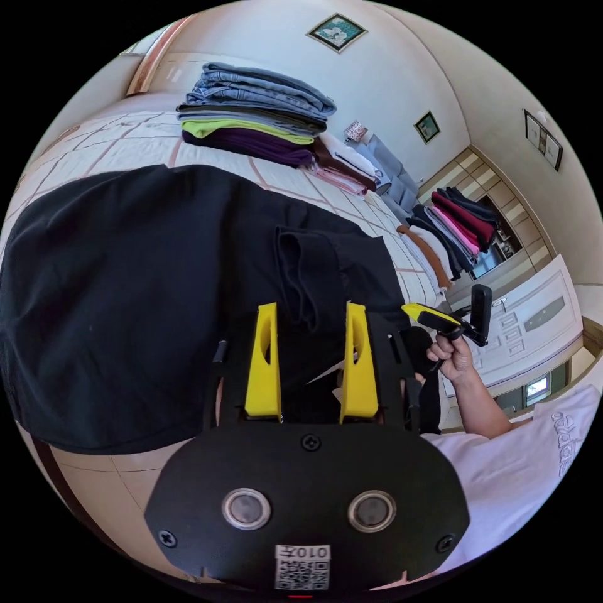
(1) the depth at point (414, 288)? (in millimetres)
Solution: That's 694 mm.
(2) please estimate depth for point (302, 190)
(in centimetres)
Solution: It's 51.4 cm away.
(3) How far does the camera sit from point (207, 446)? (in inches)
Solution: It's about 1.7 in away.
